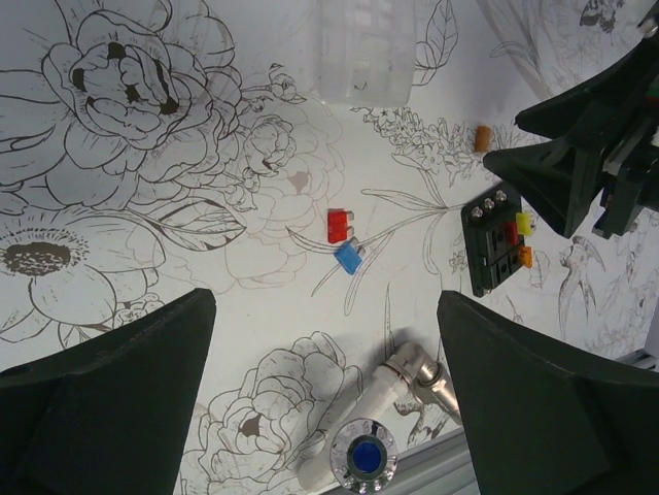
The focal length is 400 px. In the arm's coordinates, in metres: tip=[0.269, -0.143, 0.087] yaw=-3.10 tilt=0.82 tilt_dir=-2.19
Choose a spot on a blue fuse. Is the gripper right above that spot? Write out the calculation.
Blue fuse: at (346, 255)
Spot straight below the gripper: (232, 248)
Offset right in the image ~ 0.072 m
Offset up in the image ~ -0.014 m
Image right, in the arm's axes = (cos(yaw), sin(yaw)) = (cos(-3.10), sin(-3.10)) = (-0.999, -0.042)
Image up, in the arm's axes = (-sin(yaw), cos(yaw)) = (0.042, -0.999)
Move = offset right * image right + offset up * image up = 0.072 * (-0.999, -0.042) + (-0.014) * (0.042, -0.999) = (-0.073, 0.011) m
New position = tip + move = (0.269, -0.143) + (-0.073, 0.011) = (0.196, -0.132) m
Distance to move = sqrt((-0.073)**2 + 0.011**2) = 0.074 m
Lined up (within 0.02 m)? 0.074 >= 0.02, so no
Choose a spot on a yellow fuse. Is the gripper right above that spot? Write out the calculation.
Yellow fuse: at (522, 219)
Spot straight below the gripper: (232, 248)
Offset right in the image ~ 0.225 m
Offset up in the image ~ -0.003 m
Image right, in the arm's axes = (cos(yaw), sin(yaw)) = (cos(-3.10), sin(-3.10)) = (-0.999, -0.042)
Image up, in the arm's axes = (-sin(yaw), cos(yaw)) = (0.042, -0.999)
Move = offset right * image right + offset up * image up = 0.225 * (-0.999, -0.042) + (-0.003) * (0.042, -0.999) = (-0.225, -0.006) m
New position = tip + move = (0.269, -0.143) + (-0.225, -0.006) = (0.044, -0.149) m
Distance to move = sqrt((-0.225)**2 + (-0.006)**2) = 0.225 m
Lined up (within 0.02 m)? 0.225 >= 0.02, so no
